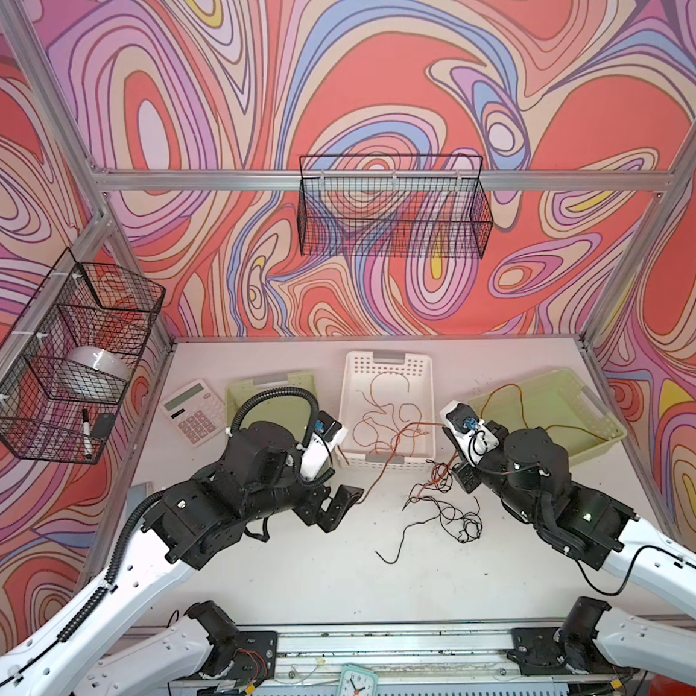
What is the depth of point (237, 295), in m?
1.17
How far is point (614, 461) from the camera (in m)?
0.99
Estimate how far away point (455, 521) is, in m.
0.89
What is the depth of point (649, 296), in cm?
106.0
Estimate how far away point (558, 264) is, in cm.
113.1
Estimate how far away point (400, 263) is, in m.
1.12
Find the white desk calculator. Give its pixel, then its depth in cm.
(195, 409), 105.1 cm
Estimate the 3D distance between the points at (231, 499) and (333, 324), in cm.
81.2
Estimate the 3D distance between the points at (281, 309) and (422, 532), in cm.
68.3
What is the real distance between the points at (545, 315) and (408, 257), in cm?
44.5
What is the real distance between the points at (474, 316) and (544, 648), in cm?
79.9
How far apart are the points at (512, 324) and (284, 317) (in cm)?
64.8
